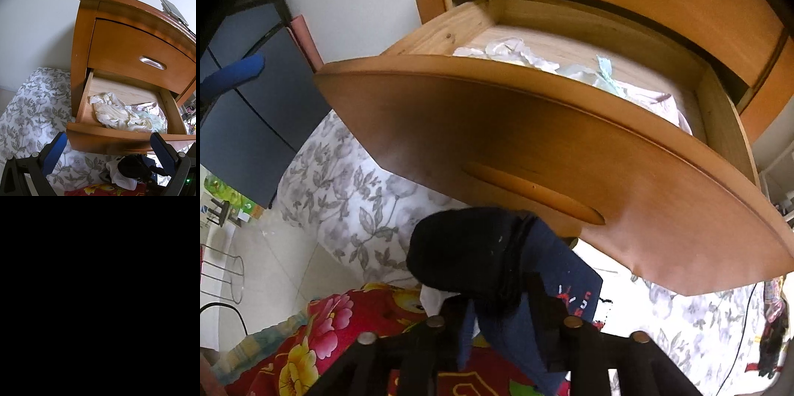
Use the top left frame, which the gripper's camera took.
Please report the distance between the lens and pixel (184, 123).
Roughly 57.2 centimetres.
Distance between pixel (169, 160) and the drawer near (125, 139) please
Looks like 11.8 centimetres.
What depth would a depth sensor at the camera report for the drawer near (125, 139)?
17.1 centimetres from the camera.
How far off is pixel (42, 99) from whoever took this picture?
51.6 centimetres.
